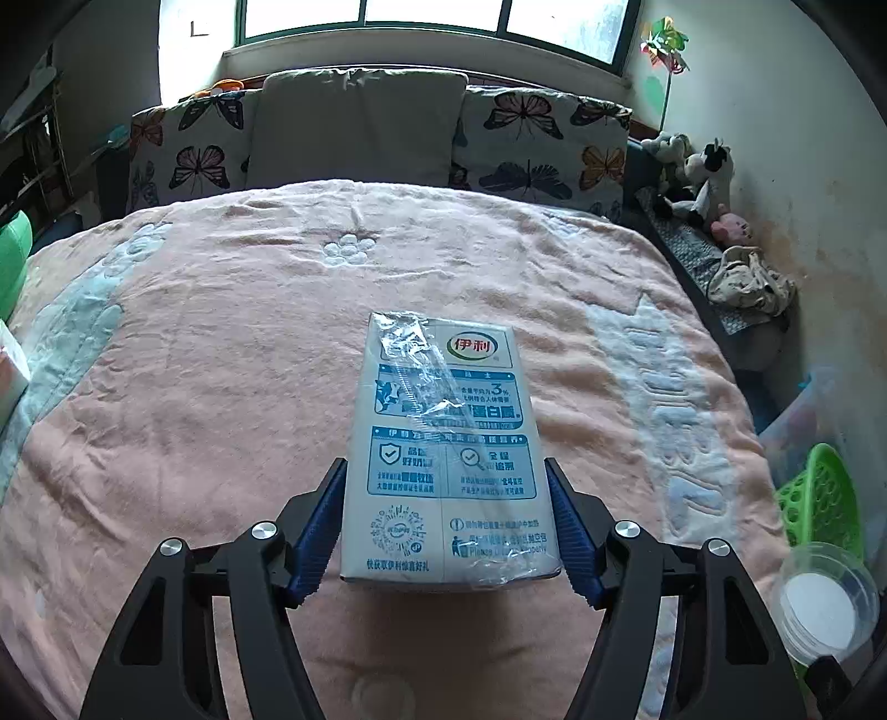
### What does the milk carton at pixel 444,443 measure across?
The width of the milk carton at pixel 444,443 is 6.5 centimetres.

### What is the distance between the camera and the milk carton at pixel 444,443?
The milk carton at pixel 444,443 has a depth from the camera of 11.1 centimetres.

